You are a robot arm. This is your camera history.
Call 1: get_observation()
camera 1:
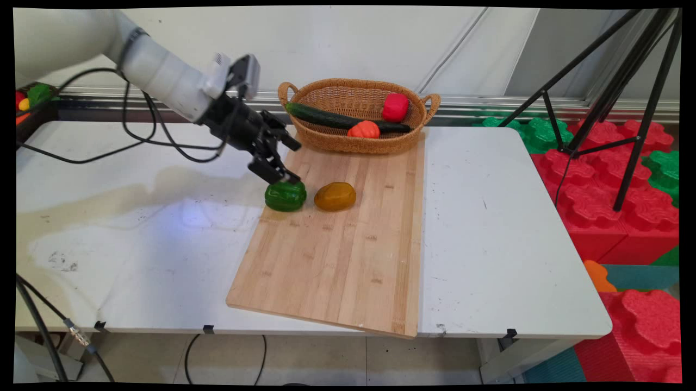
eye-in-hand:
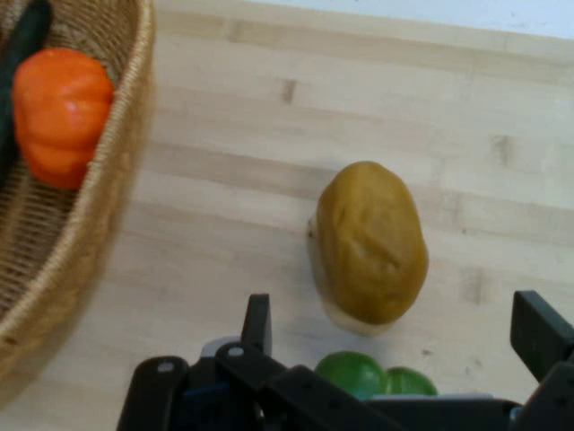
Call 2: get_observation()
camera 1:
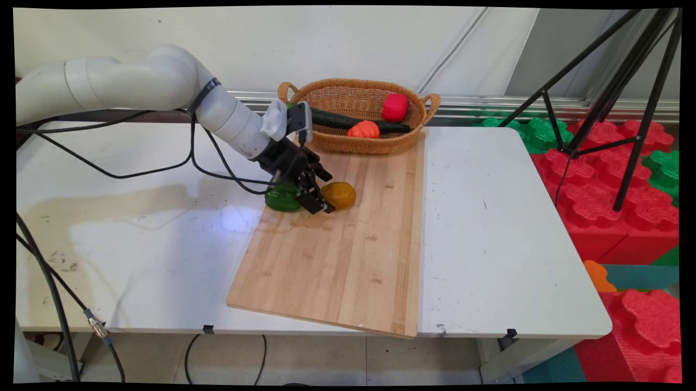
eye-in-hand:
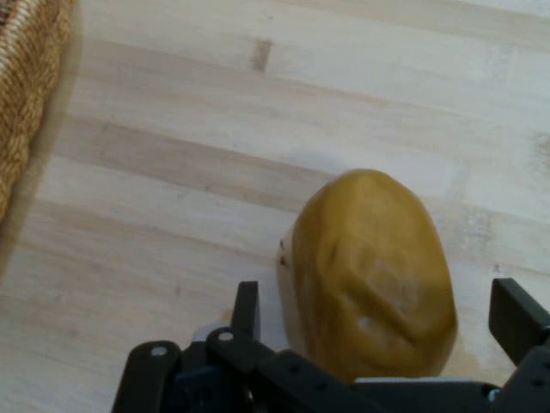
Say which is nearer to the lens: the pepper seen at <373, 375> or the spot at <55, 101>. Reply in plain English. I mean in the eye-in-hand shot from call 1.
The pepper seen at <373, 375> is nearer.
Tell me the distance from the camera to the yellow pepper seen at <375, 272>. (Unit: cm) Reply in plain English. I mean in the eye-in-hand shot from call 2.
Maybe 17.7 cm.
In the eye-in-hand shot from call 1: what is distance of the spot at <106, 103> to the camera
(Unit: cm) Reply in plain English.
That's 31.7 cm.
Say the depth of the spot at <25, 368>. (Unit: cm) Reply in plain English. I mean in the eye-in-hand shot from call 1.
The camera is 32.4 cm from the spot at <25, 368>.
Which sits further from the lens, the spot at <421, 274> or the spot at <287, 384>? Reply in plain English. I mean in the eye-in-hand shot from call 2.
Probably the spot at <421, 274>.
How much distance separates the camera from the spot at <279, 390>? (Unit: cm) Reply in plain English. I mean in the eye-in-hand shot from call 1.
The camera is 10.7 cm from the spot at <279, 390>.
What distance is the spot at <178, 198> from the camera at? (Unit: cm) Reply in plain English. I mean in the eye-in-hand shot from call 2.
25.3 cm, roughly.
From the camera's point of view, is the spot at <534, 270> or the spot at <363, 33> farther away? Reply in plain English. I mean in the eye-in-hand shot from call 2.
I think the spot at <363, 33>.
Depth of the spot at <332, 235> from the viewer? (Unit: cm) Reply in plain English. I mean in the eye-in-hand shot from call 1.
Depth: 29.3 cm.
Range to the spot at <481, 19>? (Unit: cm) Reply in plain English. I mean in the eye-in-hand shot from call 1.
The camera is 41.5 cm from the spot at <481, 19>.
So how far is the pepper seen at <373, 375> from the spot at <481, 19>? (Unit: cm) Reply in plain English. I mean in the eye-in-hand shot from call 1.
It's about 29.6 cm.
